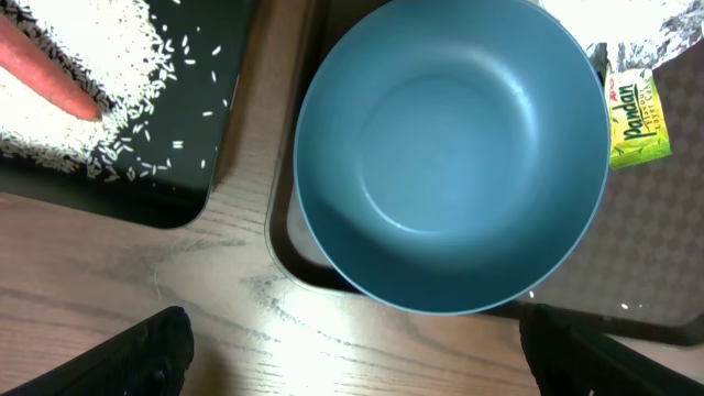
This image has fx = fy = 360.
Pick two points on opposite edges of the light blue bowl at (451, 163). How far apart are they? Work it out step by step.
Physical size ≈ 20.0 cm
Opposite edges: (295, 157), (608, 157)
Size in the image = 608 - 295 = 313 px
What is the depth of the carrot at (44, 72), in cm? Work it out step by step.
Physical size ≈ 2.0 cm
Opposite edges: (31, 88), (53, 63)
Size in the image = √((53 - 31)² + (88 - 63)²) = 33 px
Distance from the camera = focal length · physical size / size in the image = 360 · 2.0 / 33 = 21.8 cm
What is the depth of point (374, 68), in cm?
24.2
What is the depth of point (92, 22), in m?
0.226
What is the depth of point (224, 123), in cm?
24.6
